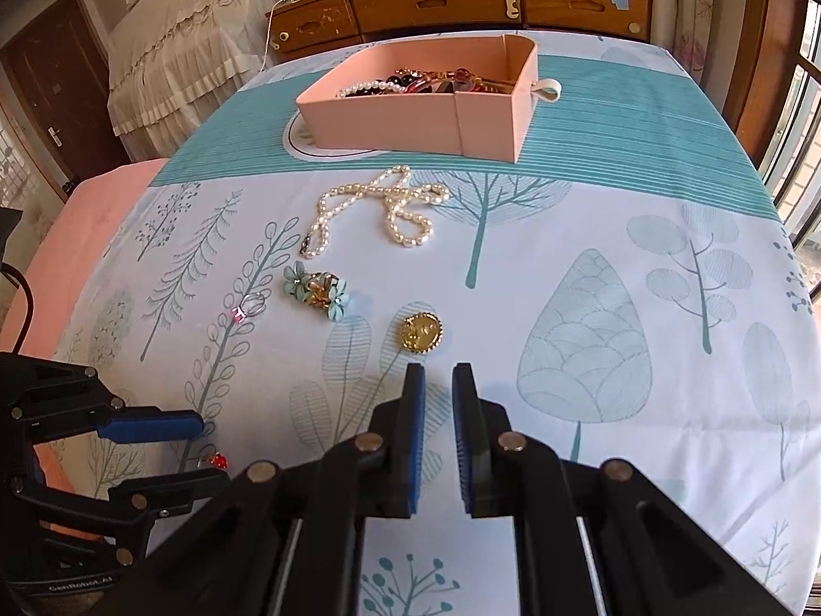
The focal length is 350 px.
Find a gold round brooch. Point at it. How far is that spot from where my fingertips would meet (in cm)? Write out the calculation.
Where the fingertips would meet: at (440, 379), depth ≈ 12.9 cm
Gold round brooch: at (419, 332), depth ≈ 15.3 cm
Ahead = object depth - fingertip depth = 15.3 - 12.9 = 2.4 cm
Right of the fingertips ≈ -0.9 cm
Down from the fingertips ≈ -1.5 cm
Straight-line distance = √(ahead² + right² + down²) = √(2.4² + (-0.9)² + (-1.5)²) = 3.0 cm
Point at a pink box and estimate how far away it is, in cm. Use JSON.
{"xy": [412, 104], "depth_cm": 20.0}
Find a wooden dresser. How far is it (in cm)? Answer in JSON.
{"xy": [469, 12], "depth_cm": 72.6}
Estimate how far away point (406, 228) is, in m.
0.194
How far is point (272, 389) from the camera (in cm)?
15.2
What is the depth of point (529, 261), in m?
0.168
